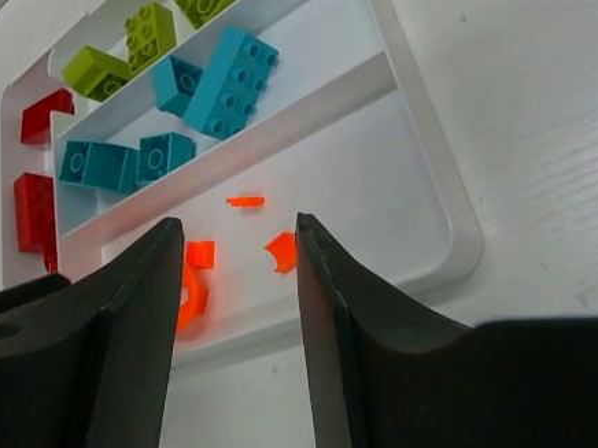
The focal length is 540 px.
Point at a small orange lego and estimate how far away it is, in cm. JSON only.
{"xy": [284, 250], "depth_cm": 29.4}
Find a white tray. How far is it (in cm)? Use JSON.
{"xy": [342, 143], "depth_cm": 28.8}
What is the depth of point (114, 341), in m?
0.080
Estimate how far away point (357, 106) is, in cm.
28.4
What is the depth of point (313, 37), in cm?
31.5
